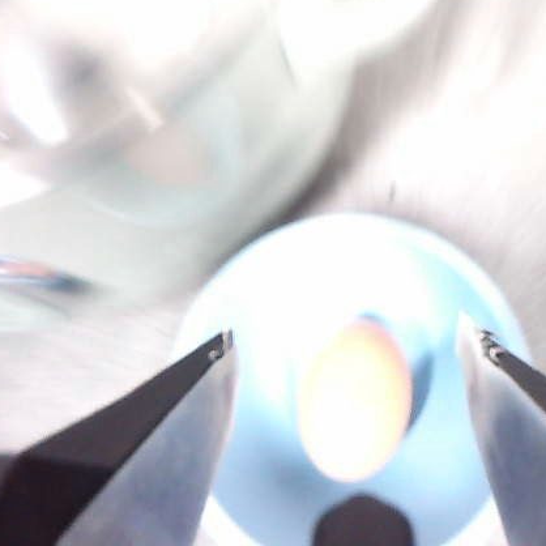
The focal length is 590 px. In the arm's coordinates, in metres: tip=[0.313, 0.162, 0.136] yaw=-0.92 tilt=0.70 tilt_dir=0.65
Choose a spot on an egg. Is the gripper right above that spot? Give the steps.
Egg: at (357, 400)
Going straight down, the gripper lands at: (349, 376)
Offset right in the picture ≈ 0.003 m
Offset up in the picture ≈ -0.008 m
Picture right, in the arm's axes = (cos(yaw), sin(yaw)) = (cos(-0.92), sin(-0.92)) = (0.606, -0.796)
Picture up, in the arm's axes = (-sin(yaw), cos(yaw)) = (0.796, 0.606)
Move = offset right × picture right + offset up × picture up = 0.003 × (0.606, -0.796) + (-0.008) × (0.796, 0.606) = (-0.005, -0.007) m
Goal = tip + move = (0.313, 0.162) + (-0.005, -0.007) = (0.308, 0.155) m
Distance to move = √((-0.005)² + (-0.007)²) = 0.009 m
Lined up (within 0.02 m)? 0.009 < 0.02, so yes
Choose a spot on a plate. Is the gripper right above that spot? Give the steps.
Plate: at (252, 298)
Going straight down, the gripper lands at: (349, 376)
Offset right in the picture ≈ -0.037 m
Offset up in the picture ≈ 0.028 m
Picture right, in the arm's axes = (cos(yaw), sin(yaw)) = (cos(-0.92), sin(-0.92)) = (0.606, -0.796)
Picture up, in the arm's axes = (-sin(yaw), cos(yaw)) = (0.796, 0.606)
Move = offset right × picture right + offset up × picture up = -0.037 × (0.606, -0.796) + 0.028 × (0.796, 0.606) = (0.000, 0.046) m
Goal = tip + move = (0.313, 0.162) + (0.000, 0.046) = (0.313, 0.208) m
Distance to move = √(0.000² + 0.046²) = 0.046 m
Lined up (within 0.02 m)? 0.046 ≥ 0.02, so no
